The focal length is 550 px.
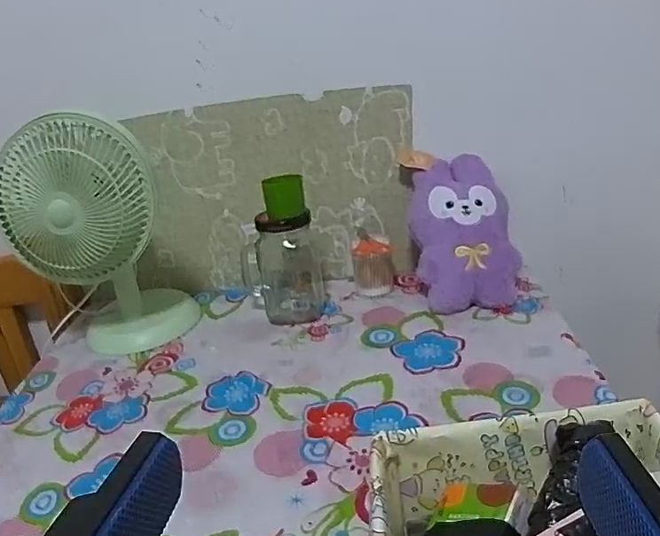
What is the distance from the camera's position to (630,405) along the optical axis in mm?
323

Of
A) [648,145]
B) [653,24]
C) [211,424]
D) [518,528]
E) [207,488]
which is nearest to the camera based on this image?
[518,528]

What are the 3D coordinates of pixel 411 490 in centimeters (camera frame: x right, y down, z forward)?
(5.3, 15.0, 34.6)

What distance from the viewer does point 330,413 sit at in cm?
52.6

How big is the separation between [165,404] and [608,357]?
746 mm

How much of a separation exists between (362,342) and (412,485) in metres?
0.31

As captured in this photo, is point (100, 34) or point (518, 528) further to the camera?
point (100, 34)

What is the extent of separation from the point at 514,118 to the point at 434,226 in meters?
0.21

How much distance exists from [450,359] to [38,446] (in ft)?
1.53

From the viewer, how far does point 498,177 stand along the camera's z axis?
77.4 cm

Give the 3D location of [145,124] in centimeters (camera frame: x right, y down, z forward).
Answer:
(-27.6, -21.3, 76.5)

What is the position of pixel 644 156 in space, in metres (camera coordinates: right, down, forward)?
(0.491, -0.182, 0.748)

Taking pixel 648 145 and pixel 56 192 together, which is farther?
pixel 648 145

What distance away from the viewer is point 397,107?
0.75m

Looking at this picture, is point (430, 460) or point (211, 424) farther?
point (211, 424)

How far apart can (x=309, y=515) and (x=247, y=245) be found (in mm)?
497

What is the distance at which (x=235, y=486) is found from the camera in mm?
440

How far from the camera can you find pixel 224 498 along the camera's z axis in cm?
42.8

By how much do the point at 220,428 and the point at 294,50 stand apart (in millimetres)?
507

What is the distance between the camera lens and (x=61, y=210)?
22.20 inches

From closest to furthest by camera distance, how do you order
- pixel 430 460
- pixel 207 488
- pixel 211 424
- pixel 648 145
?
pixel 430 460
pixel 207 488
pixel 211 424
pixel 648 145

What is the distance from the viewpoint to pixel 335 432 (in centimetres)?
49.5

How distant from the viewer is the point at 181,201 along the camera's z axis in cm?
80.6
